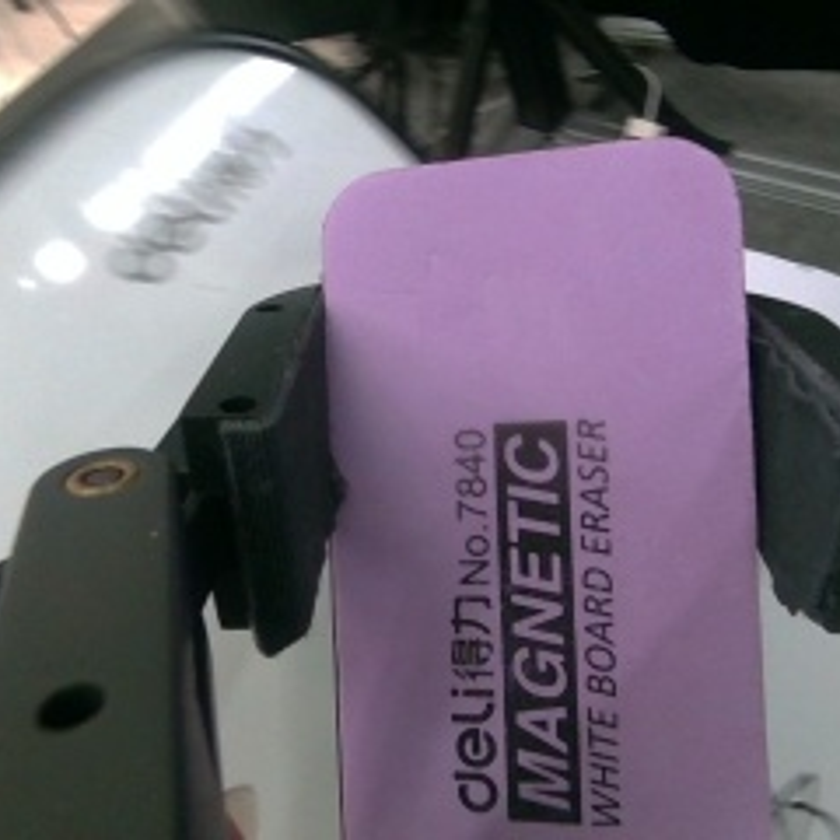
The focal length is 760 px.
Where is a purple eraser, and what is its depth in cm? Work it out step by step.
Location: (544, 554)
Edge pixels: (343, 506), (749, 487)
Size in the image = √((749 − 343)² + (506 − 487)²) = 406 px
Actual size ≈ 5.3 cm
Depth = focal length × actual size / size in the image = 760 × 5.3 / 406 = 9.9 cm
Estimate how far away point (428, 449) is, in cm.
10.0
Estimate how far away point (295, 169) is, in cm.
12.0
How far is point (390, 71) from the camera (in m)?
1.62
